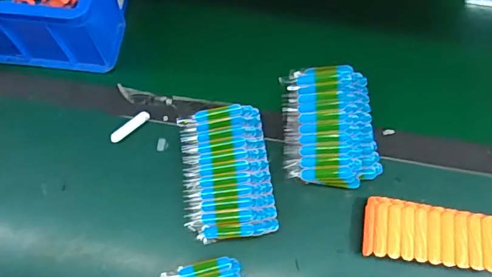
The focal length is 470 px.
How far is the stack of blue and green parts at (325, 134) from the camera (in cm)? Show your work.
Opposite edges: (331, 65), (330, 186)
True span ~ 16.0 cm
Span in the image = sqrt((331 - 330)**2 + (186 - 65)**2) = 121 px
Distance = focal length * true span / span in the image = 470 * 16.0 / 121 = 62.1 cm
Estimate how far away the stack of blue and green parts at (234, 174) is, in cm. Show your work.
Opposite edges: (214, 107), (235, 238)
True span ~ 16.9 cm
Span in the image = sqrt((235 - 214)**2 + (238 - 107)**2) = 133 px
Distance = focal length * true span / span in the image = 470 * 16.9 / 133 = 59.7 cm
